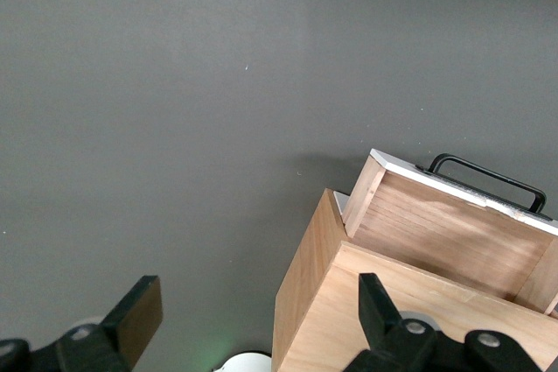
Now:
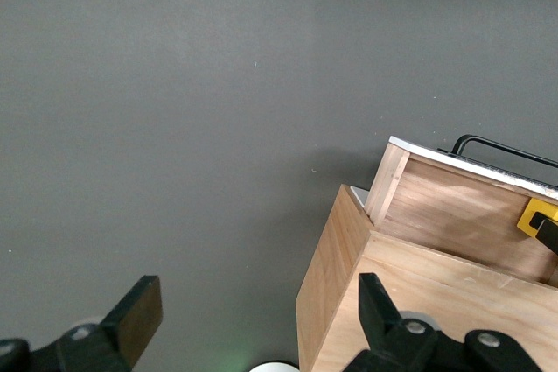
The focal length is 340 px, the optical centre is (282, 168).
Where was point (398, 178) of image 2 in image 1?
[373, 192]
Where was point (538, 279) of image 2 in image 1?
[504, 295]
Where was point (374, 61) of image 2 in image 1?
[364, 71]
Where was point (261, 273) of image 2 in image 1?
[244, 268]
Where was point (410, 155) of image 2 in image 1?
[386, 171]
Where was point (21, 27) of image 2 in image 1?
[18, 18]
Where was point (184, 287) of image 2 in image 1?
[170, 277]
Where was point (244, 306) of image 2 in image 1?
[226, 298]
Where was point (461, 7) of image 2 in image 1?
[453, 22]
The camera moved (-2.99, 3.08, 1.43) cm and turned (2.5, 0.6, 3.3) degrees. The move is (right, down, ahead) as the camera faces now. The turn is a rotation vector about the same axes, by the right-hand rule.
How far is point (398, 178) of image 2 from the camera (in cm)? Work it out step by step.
In image 1: (373, 192)
Lens distortion: small
Without the rotation = (373, 192) rotated by (-2.5, -0.6, -3.3) degrees = (371, 202)
Parallax in x = 371 - 398 = -27 px
Pixels from centre = 371 - 282 = 89 px
Depth = (focal length × move right - pixels from centre × move ahead) / parallax = (340 × (-2.99) - 89 × 1.43) / (-27) = (-1016.6 - 127.27) / (-27) = -1143.87 / (-27) = 42.4 cm
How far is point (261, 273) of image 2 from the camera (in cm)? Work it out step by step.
In image 1: (244, 268)
Lens distortion: small
Without the rotation = (244, 268) rotated by (-2.5, -0.6, -3.3) degrees = (246, 287)
Parallax in x = 246 - 261 = -15 px
Pixels from centre = 246 - 282 = -36 px
Depth = (focal length × move right - pixels from centre × move ahead) / parallax = (340 × (-2.99) - (-36) × 1.43) / (-15) = (-1016.6 - (-51.48)) / (-15) = -965.12 / (-15) = 64.3 cm
